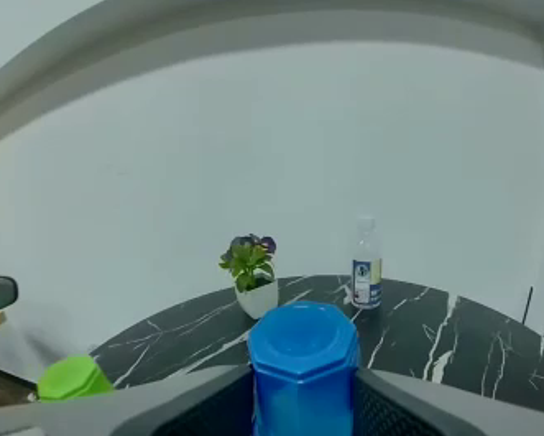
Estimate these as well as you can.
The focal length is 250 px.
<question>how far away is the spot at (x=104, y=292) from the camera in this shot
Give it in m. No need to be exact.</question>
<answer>Roughly 0.77 m.</answer>
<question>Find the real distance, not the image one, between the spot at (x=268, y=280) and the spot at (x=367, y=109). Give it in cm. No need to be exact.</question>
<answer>I get 48 cm.</answer>
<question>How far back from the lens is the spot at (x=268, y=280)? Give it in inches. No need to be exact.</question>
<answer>Looks like 18 in.</answer>
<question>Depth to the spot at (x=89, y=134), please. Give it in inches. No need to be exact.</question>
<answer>About 27 in from the camera.</answer>
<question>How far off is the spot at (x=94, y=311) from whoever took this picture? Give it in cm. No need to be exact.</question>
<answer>About 80 cm.</answer>
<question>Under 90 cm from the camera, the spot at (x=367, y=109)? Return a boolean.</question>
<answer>true</answer>
